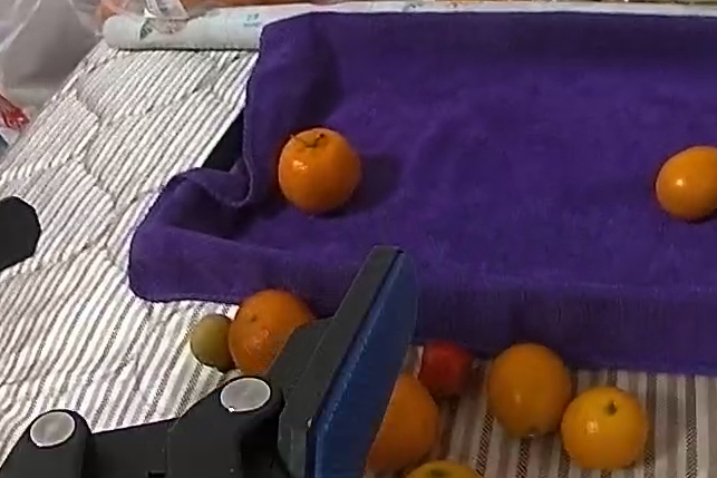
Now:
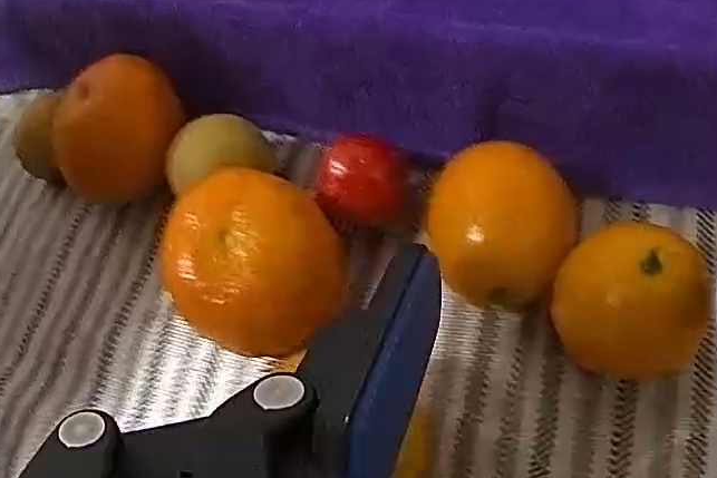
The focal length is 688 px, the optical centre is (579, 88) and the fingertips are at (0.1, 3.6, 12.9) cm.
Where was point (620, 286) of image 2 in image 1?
[595, 420]
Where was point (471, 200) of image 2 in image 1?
[511, 377]
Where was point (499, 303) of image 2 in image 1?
[530, 435]
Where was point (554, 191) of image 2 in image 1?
[559, 368]
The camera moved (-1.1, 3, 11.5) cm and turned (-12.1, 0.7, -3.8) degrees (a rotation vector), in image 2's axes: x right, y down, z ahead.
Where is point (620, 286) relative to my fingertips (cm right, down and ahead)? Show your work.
Same point in image 1: (595, 420)
Lens distortion: significant, but it mostly cancels in the depth
With the camera's turn undone = (595, 420) rotated by (12.1, -0.7, 3.8) degrees = (570, 255)
Shift in x = 570 - 620 = -50 px
Pixels from centre = 570 - 579 = -9 px
Depth = (focal length * move right - pixels from centre * move ahead) / shift = (688 * (-1.1) - (-9) * 11.5) / (-50) = (-756.8 - (-103.5)) / (-50) = -653.3 / (-50) = 13.1 cm
Right of the camera = (x - centre x) * depth / focal length = (620 - 579) * 13.1 / 688 = 0.8 cm
Down from the camera = (y - centre y) * depth / focal length = (286 - 88) * 13.1 / 688 = 3.8 cm
Offset = (right, down, depth) - fingertips = (0.8, 3.8, 13.1) - (0.1, 3.6, 12.9) = (0.7, 0.2, 0.2) cm
Between the fingers? yes
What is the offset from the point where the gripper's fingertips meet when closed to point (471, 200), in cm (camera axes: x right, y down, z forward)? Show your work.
Same point in image 1: (511, 377)
Lens distortion: too large to triangulate
Estimated depth ≈ 13.9 cm
Right of the camera = (x - centre x) * depth / focal length = (471 - 579) * 13.9 / 688 = -2.2 cm
Down from the camera = (y - centre y) * depth / focal length = (200 - 88) * 13.9 / 688 = 2.3 cm
Offset = (right, down, depth) - fingertips = (-2.2, 2.3, 13.9) - (0.1, 3.6, 12.9) = (-2.3, -1.3, 1.0) cm
Between the fingers? maybe
